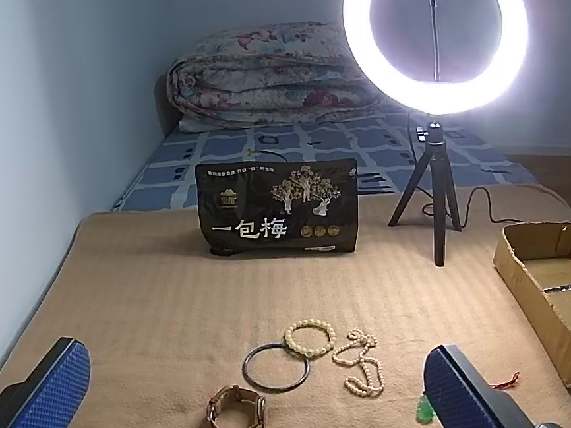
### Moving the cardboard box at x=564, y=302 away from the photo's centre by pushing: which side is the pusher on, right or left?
Left

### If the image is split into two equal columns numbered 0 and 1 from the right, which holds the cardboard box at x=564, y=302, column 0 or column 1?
Column 0

